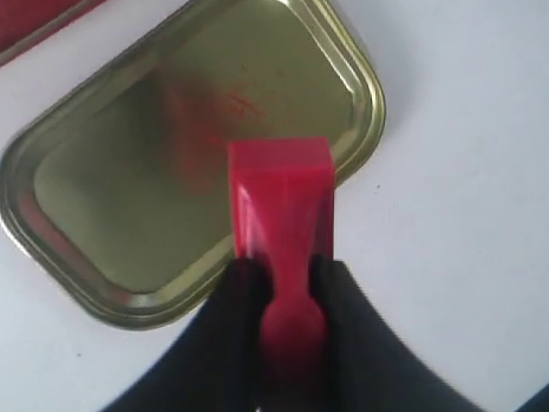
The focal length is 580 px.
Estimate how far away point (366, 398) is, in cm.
7.0
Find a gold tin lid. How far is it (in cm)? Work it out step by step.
Position in the image: (112, 182)
Edge pixels: (47, 269), (341, 23)
Apparent size = √((341 − 47)² + (269 − 23)²) = 383 px
True size ≈ 13.5 cm
Depth = focal length × true size / apparent size = 580 × 13.5 / 383 = 20.4 cm
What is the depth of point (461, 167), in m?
0.244
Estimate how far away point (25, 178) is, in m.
0.199
